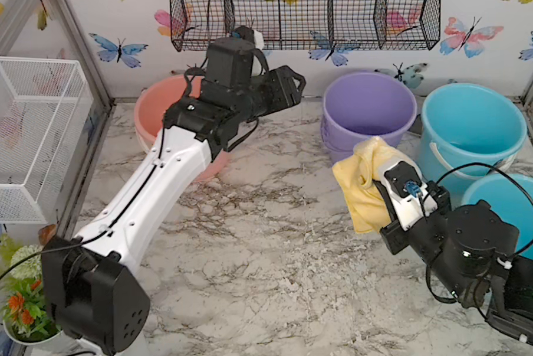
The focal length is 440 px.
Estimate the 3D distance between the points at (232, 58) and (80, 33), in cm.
68.2
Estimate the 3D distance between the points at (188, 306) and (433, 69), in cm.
84.7
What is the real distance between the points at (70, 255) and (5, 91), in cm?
49.3
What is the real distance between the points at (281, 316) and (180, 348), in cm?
19.7
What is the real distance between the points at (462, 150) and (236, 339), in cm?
57.7
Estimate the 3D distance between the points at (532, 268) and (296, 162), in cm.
66.3
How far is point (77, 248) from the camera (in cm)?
45.8
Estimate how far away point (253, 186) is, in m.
1.05
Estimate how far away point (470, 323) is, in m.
0.85
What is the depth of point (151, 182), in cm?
50.7
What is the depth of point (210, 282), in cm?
90.9
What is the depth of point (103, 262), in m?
0.44
